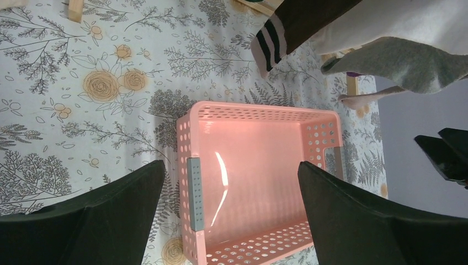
Q: After mirroring the image left-to-right, on which side of the gripper, right or left, would the dark striped sock at x=287, y=33 sit?
A: left
Q: If I want to set a napkin beside the grey sock at x=408, y=61 on the side facing the dark striped sock at x=287, y=33, which side of the grey sock at x=408, y=61 is that in the image, left or right?
A: left
Q: Which direction, right or left, do you sweep the grey sock at x=408, y=61 to get it farther from the gripper, as the camera sees it?
A: right
